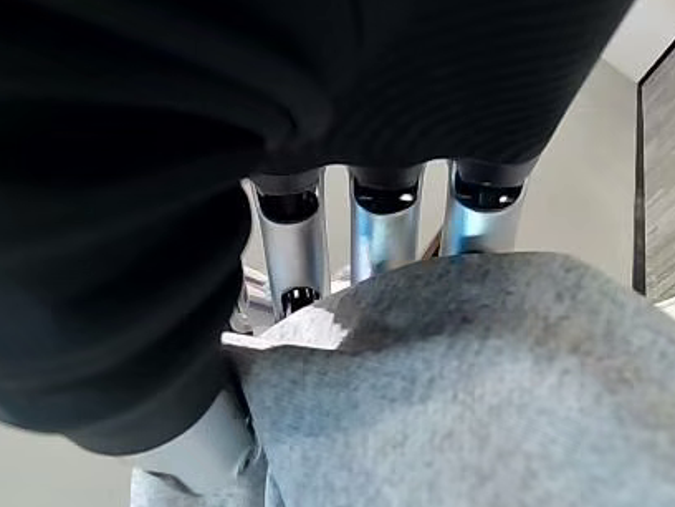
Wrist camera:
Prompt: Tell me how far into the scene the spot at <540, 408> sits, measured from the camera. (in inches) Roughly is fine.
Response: 4 in.

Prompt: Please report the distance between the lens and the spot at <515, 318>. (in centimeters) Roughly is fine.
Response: 12 cm.

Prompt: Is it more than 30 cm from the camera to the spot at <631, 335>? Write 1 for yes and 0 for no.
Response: 0

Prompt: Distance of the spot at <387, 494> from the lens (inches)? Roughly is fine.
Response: 5 in.

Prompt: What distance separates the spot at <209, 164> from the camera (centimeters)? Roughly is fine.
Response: 7 cm.

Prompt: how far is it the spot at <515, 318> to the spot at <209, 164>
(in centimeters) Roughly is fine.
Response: 8 cm.

